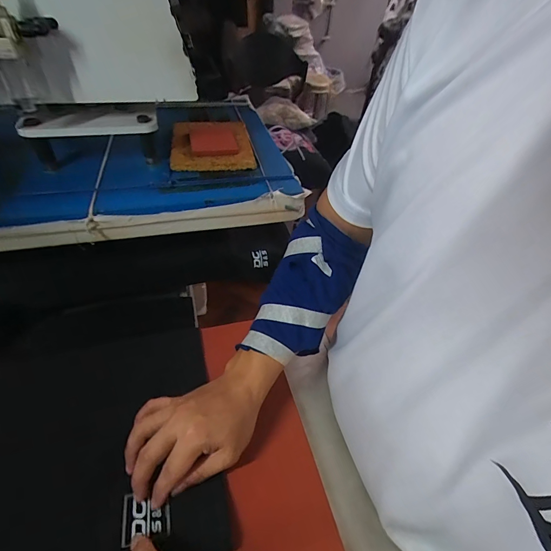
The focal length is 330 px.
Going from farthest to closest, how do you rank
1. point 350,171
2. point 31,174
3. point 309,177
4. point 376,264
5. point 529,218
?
point 309,177, point 31,174, point 350,171, point 376,264, point 529,218

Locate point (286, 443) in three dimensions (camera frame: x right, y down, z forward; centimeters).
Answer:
(1.3, 19.2, 36.4)

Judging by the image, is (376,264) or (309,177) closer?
(376,264)

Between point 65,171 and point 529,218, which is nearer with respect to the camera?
point 529,218

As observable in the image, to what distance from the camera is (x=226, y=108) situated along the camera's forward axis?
74.7 centimetres

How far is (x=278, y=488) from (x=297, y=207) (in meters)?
0.390

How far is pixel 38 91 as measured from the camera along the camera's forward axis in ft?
1.395

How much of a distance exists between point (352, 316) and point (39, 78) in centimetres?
48.8

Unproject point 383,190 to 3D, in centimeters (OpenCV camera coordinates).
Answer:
(8.0, -6.3, 24.9)

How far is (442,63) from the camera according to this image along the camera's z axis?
19.3 cm

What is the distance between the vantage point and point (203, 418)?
30.7 centimetres

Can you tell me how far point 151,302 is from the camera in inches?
24.30

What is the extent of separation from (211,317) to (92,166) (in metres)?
1.152

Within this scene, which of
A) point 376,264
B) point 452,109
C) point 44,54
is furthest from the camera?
point 44,54

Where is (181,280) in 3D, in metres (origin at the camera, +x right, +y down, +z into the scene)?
(-0.175, 0.010, 0.602)

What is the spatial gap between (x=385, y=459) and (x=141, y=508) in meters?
0.238

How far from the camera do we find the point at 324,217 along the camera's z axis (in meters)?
0.361

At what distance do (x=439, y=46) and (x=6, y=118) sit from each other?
53.5cm

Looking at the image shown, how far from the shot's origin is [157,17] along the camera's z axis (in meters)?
0.550

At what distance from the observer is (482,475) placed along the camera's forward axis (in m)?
0.182

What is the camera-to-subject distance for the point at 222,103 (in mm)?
758

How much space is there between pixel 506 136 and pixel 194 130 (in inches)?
22.56

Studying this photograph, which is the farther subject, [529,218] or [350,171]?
[350,171]
